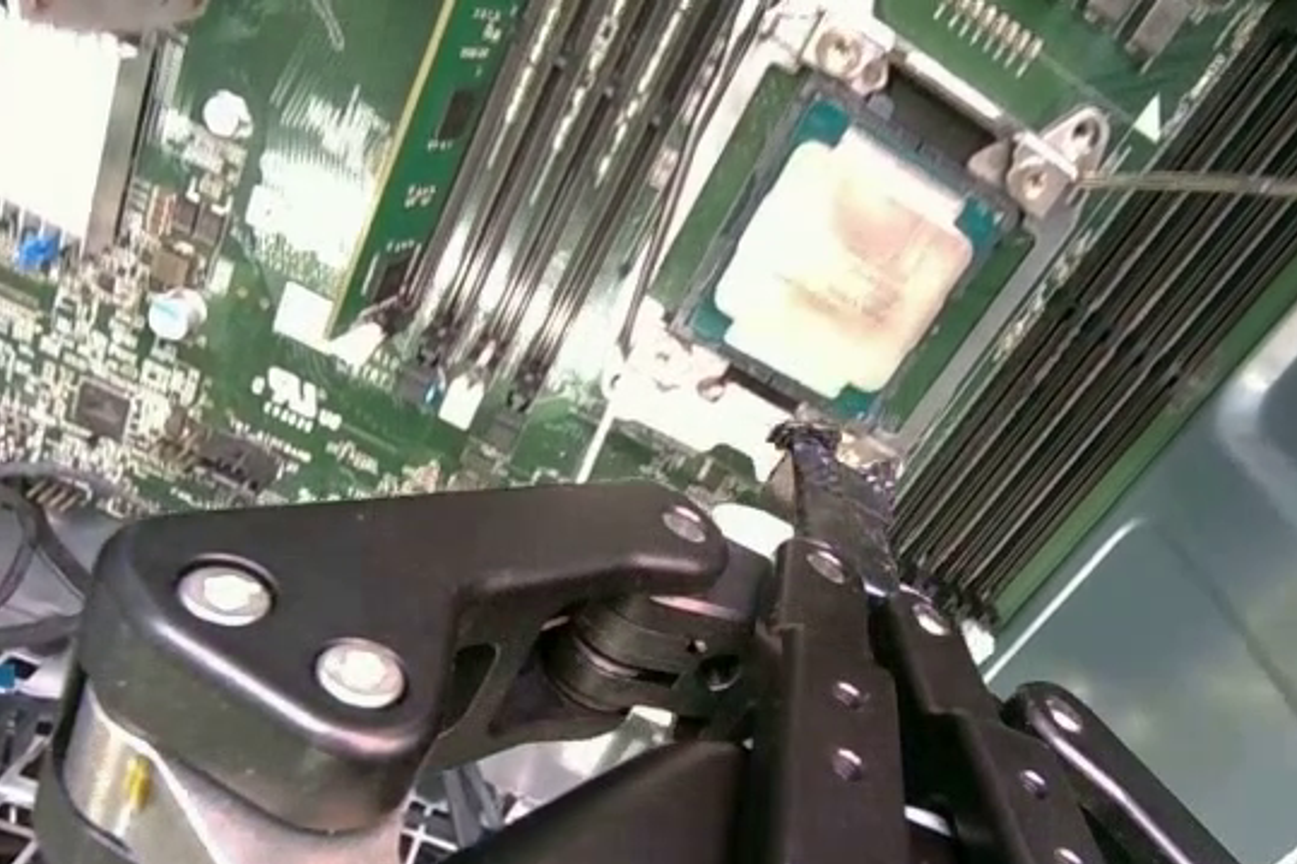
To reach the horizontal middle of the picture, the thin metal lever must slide left.
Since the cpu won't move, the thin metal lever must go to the left in the image to meet it.
